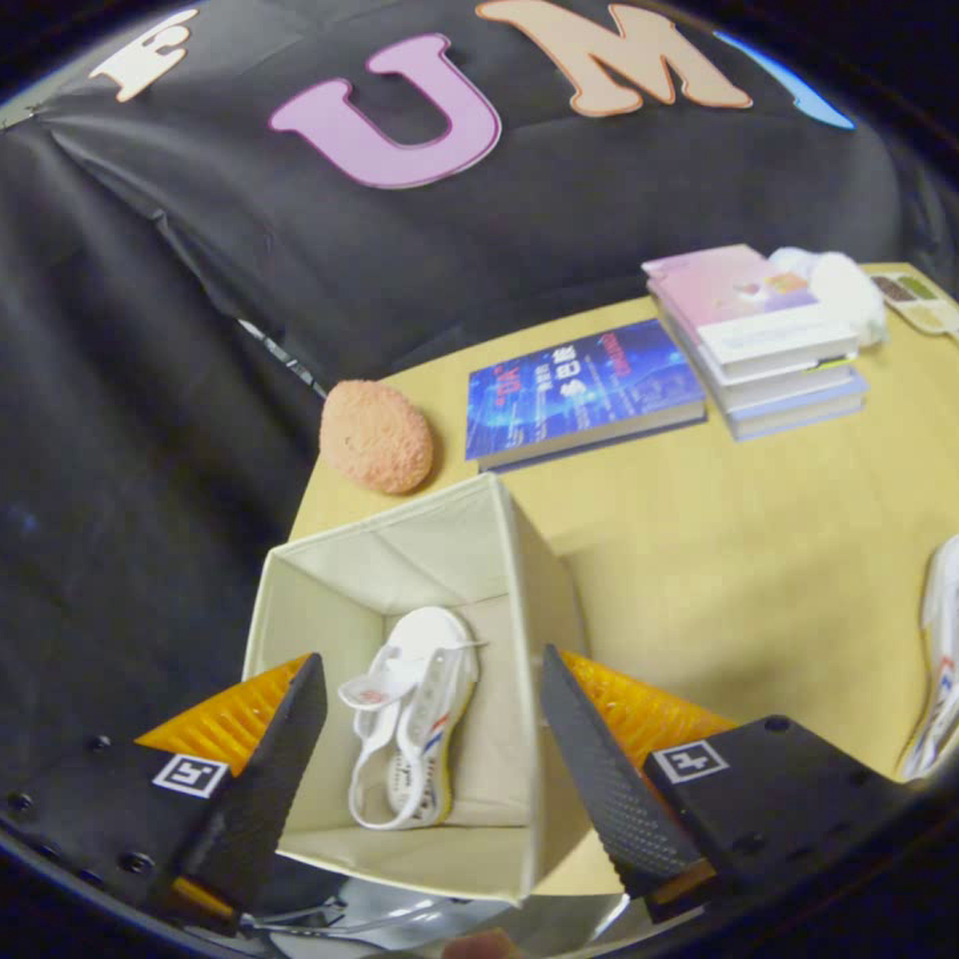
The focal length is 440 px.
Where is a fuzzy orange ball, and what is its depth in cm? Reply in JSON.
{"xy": [376, 436], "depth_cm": 49.4}
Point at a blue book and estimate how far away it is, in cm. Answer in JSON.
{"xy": [577, 389], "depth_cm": 44.7}
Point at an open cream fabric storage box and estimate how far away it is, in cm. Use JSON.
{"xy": [524, 586], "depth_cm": 20.0}
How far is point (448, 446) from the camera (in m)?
0.543
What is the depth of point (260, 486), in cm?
73.7
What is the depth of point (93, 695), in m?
0.393
